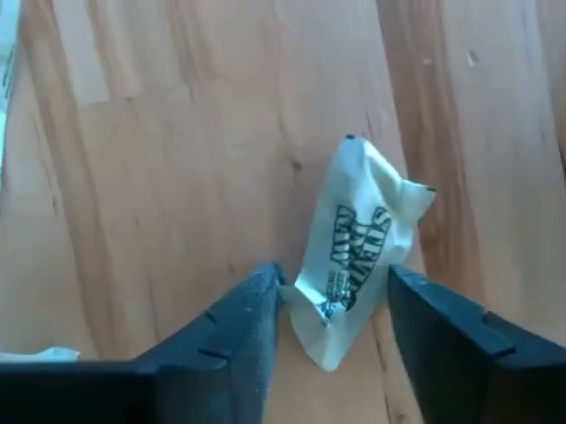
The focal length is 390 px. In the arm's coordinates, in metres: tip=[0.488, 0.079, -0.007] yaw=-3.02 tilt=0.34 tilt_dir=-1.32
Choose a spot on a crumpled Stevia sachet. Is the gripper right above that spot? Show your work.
Crumpled Stevia sachet: at (356, 246)
Where the gripper would land: (337, 278)
Error right in the image: about 0.004 m
Error up in the image: about 0.011 m
Image right, in the arm's axes = (cos(yaw), sin(yaw)) = (cos(-3.02), sin(-3.02)) = (-0.993, -0.121)
Image up, in the arm's axes = (-sin(yaw), cos(yaw)) = (0.121, -0.993)
Move = error right * image right + error up * image up = 0.004 * (-0.993, -0.121) + 0.011 * (0.121, -0.993) = (-0.003, -0.011) m
New position = tip + move = (0.488, 0.079) + (-0.003, -0.011) = (0.485, 0.068) m
Length of the move = sqrt((-0.003)^2 + (-0.011)^2) = 0.011 m
Lined up (within 0.02 m)? 0.011 < 0.02, so yes
